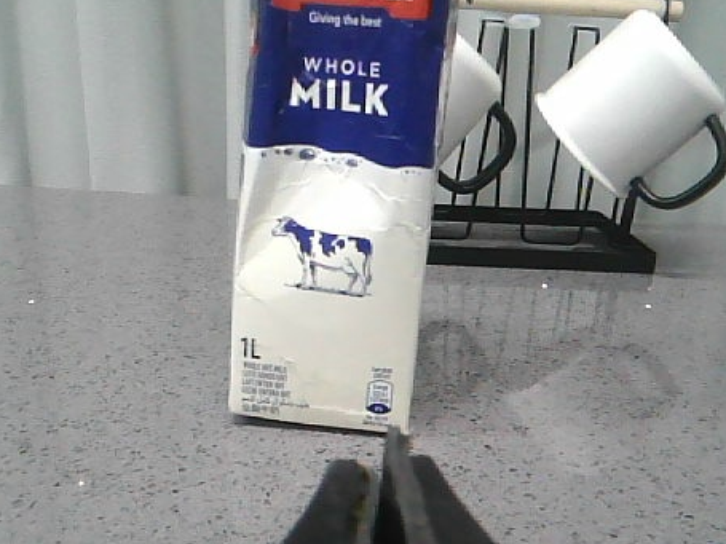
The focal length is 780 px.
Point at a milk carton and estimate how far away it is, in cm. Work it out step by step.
Position in the image: (334, 224)
Opposite edges: (241, 195), (430, 208)
Size in pixels = sqrt((430 - 241)^2 + (208 - 195)^2) = 189 px
Actual size: about 7.0 cm
Depth = focal length * actual size / size in pixels = 780 * 7.0 / 189 = 28.9 cm
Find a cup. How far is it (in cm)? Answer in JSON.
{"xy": [635, 99], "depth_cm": 48.8}
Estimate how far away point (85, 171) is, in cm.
69.9
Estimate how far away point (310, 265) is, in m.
0.294
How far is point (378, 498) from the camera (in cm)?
10.1
